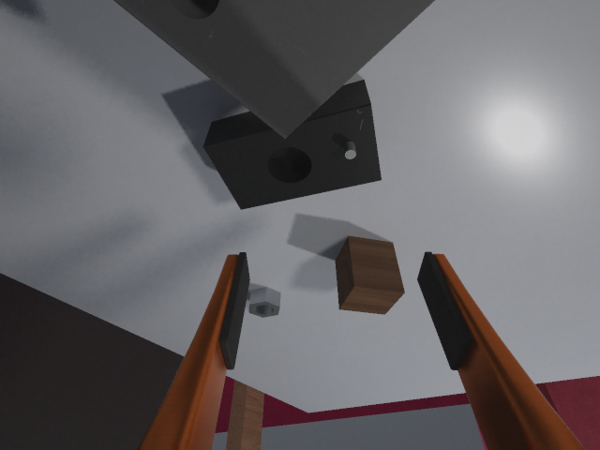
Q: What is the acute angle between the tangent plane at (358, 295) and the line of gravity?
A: ~90°.
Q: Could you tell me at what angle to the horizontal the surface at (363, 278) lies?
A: ~90°.
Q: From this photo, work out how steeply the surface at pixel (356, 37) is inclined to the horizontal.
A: ~0°.
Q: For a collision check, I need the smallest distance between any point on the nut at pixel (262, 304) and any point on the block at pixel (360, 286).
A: ~6.4 centimetres.
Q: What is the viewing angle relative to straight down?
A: ~48°.
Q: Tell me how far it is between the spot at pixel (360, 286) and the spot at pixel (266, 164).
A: ~9.6 centimetres.
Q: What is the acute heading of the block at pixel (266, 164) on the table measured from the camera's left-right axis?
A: ~16°.
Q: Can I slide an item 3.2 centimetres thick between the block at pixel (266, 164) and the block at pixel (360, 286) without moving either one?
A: Yes.
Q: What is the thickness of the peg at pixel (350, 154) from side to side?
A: ~0.5 centimetres.
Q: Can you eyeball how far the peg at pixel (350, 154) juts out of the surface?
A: ~0.6 centimetres.
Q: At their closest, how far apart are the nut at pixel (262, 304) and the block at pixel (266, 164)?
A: ~11.4 centimetres.
